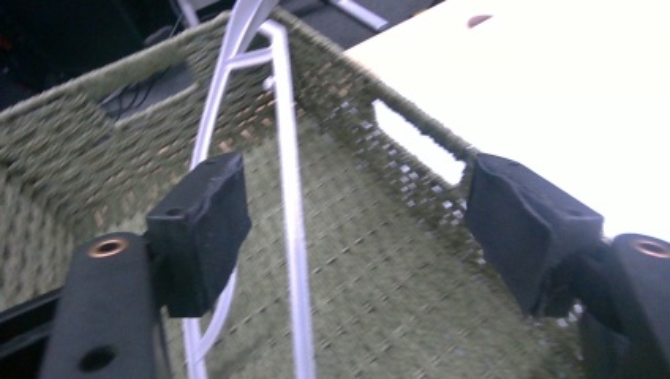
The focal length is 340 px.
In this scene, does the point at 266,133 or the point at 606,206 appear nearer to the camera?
the point at 606,206

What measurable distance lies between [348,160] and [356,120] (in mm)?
55

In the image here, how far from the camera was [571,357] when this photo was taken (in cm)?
21.5

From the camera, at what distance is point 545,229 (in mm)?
72

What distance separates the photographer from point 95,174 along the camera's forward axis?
0.310 metres

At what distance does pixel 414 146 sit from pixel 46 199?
33.5cm

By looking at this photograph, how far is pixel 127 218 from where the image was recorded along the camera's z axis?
1.046 feet

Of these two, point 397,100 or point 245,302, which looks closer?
point 397,100

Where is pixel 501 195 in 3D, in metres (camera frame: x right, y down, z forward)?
(0.042, 0.001, 0.087)

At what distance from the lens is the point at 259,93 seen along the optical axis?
0.359 m

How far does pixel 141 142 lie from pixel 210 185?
27.9cm

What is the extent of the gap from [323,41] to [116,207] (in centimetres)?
25.0

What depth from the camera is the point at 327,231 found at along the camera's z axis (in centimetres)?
28.9

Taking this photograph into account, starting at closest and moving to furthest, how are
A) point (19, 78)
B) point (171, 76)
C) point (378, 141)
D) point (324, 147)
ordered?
point (378, 141)
point (324, 147)
point (19, 78)
point (171, 76)

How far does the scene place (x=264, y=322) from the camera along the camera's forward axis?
0.819 feet

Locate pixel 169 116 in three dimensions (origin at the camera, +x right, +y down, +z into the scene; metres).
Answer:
(-0.154, -0.069, 0.317)

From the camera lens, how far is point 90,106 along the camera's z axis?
0.273 m
